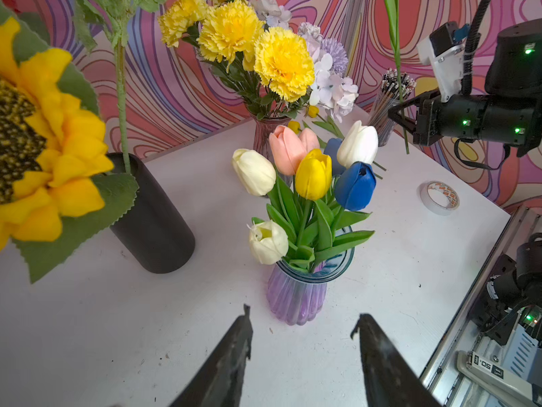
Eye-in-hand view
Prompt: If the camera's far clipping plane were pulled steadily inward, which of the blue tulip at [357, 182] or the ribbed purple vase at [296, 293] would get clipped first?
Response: The ribbed purple vase

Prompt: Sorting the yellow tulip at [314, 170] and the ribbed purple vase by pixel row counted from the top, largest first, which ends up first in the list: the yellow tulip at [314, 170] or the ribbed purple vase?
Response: The ribbed purple vase

